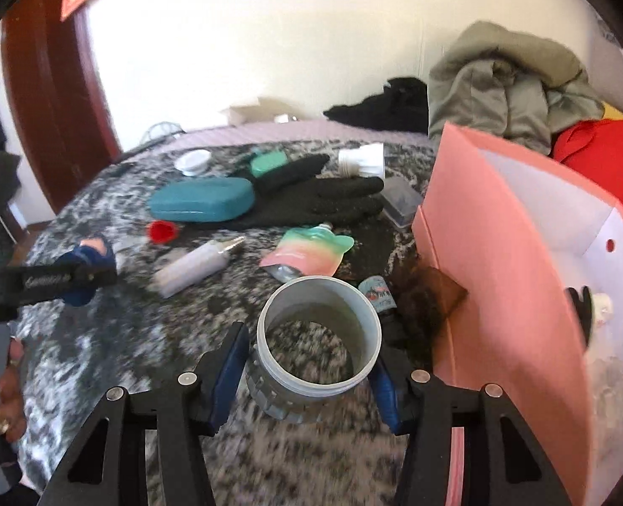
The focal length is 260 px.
Q: Compute the depth of the spot at (288, 208) in camera coordinates.
A: 0.292 metres
Q: Find the depth of the pink bag at (499, 279).
A: 0.113 metres
Q: what is distance of the teal case at (201, 199) to the camera
A: 0.279 metres
Q: Tell me if the spot at (408, 306) is beyond 0.4 metres from the camera.
A: No
Q: How far is the spot at (230, 366) from me, looking through this camera?
A: 0.083 metres
Q: Between the spot at (408, 306) and the spot at (462, 355), how far is it?
A: 0.061 metres
